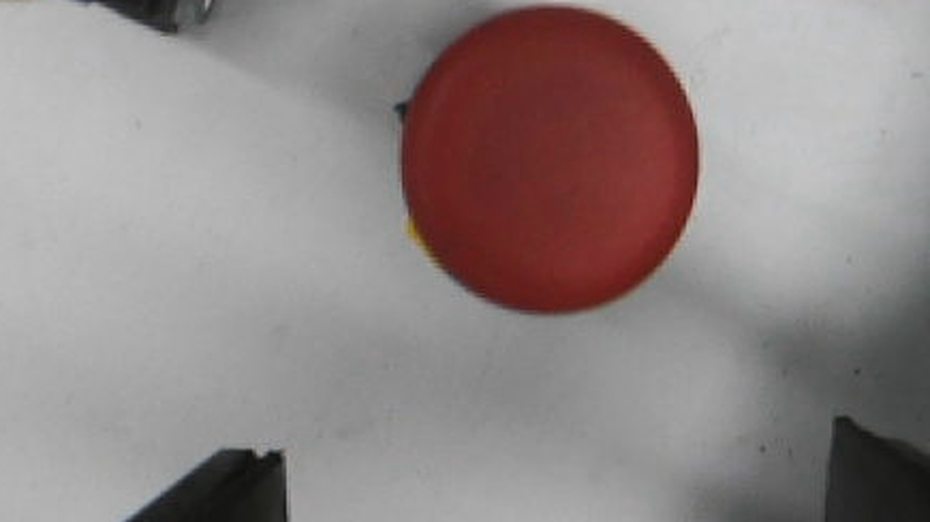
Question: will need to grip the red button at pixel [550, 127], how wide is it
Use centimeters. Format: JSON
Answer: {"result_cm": 3.8}

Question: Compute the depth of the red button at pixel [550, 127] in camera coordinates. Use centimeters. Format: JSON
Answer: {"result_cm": 13.3}

